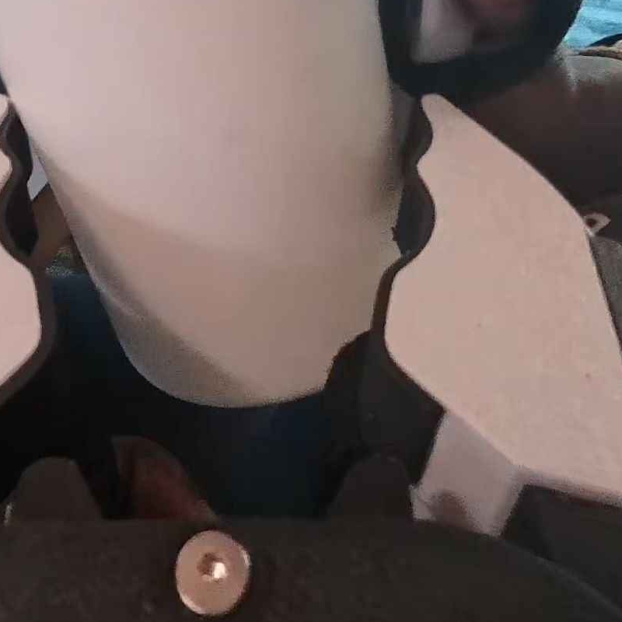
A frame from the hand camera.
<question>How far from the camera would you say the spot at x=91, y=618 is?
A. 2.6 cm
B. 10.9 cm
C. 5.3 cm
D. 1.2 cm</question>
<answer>C</answer>
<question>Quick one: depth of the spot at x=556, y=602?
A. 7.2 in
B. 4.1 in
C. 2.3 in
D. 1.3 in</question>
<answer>C</answer>
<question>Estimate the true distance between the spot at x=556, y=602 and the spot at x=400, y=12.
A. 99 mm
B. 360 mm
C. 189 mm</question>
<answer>A</answer>
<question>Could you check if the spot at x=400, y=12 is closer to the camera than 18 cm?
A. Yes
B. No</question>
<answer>A</answer>
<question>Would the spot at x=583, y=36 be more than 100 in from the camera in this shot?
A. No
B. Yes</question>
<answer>A</answer>
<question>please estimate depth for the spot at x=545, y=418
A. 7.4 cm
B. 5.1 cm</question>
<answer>A</answer>
